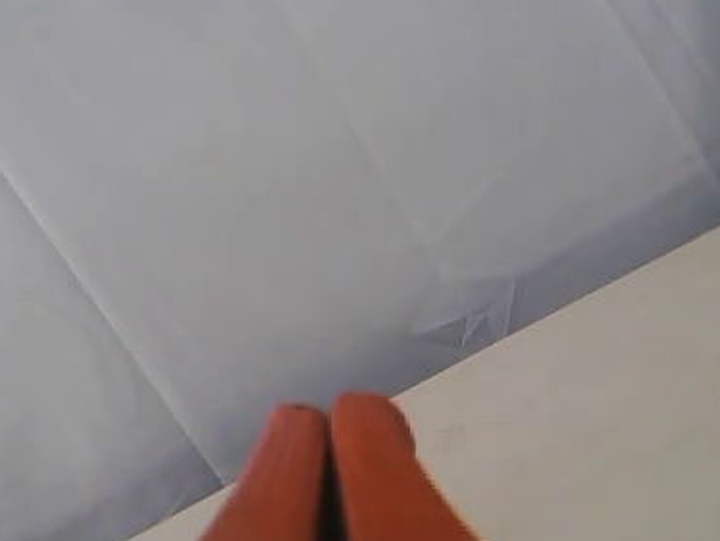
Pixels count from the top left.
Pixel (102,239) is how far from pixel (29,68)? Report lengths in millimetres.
141 mm
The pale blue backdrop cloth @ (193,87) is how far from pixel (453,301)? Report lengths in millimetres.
271 mm
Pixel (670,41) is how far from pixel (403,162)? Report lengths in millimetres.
223 mm
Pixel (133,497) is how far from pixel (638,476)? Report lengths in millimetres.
463 mm
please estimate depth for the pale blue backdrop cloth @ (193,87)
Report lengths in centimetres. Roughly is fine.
70 cm
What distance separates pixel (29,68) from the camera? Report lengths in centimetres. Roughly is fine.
68 cm
